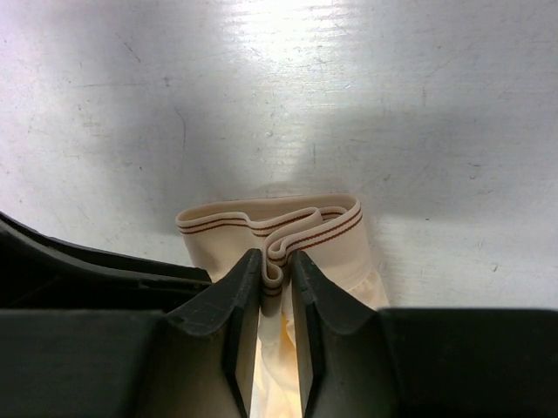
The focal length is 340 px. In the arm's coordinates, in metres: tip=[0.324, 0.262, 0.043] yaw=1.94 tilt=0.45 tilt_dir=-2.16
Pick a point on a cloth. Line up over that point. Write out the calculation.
Cloth: at (323, 225)
Spot straight below the gripper: (270, 250)
Error right in the image ~ 0.021 m
Error up in the image ~ 0.010 m
Image right, in the arm's axes = (cos(yaw), sin(yaw)) = (cos(1.94), sin(1.94)) = (-0.361, 0.933)
Image up, in the arm's axes = (-sin(yaw), cos(yaw)) = (-0.933, -0.361)
Move = error right * image right + error up * image up = 0.021 * (-0.361, 0.933) + 0.010 * (-0.933, -0.361) = (-0.017, 0.016) m
Goal = tip + move = (0.324, 0.262) + (-0.017, 0.016) = (0.307, 0.278) m
Distance to move = sqrt((-0.017)**2 + 0.016**2) = 0.023 m
Lined up already (within 0.02 m)? 0.023 >= 0.02, so no
